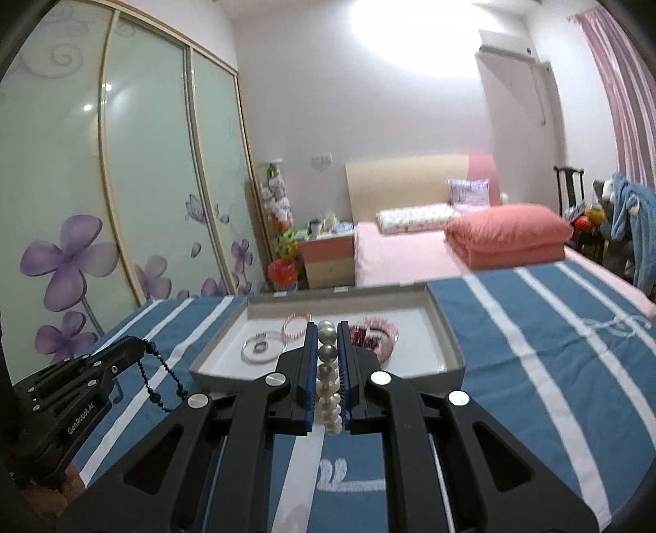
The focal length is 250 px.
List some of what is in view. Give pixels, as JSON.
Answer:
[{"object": "dark bead bracelet", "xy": [162, 379]}]

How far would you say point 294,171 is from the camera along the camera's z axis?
2222 millimetres

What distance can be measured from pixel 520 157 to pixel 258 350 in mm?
2857

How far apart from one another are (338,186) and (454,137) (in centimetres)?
122.5

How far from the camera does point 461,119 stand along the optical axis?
6.082 ft

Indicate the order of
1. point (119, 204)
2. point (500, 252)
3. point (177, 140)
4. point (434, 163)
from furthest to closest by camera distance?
point (434, 163) > point (177, 140) > point (500, 252) > point (119, 204)

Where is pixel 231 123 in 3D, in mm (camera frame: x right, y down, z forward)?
(-846, -1249, 1853)

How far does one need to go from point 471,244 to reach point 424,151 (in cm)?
132.1

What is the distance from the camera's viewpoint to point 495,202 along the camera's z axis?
6.405 ft

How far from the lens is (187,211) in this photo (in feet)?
4.378

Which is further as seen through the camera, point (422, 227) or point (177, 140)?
point (422, 227)

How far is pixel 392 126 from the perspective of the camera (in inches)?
77.97

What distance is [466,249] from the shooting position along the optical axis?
1202 mm

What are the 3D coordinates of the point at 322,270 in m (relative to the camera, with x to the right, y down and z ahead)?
(-0.043, 0.040, 2.150)

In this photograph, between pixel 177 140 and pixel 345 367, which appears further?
pixel 177 140

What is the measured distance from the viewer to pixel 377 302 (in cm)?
40.8

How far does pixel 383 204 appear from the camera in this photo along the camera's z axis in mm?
2167

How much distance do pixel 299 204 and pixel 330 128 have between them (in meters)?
0.767
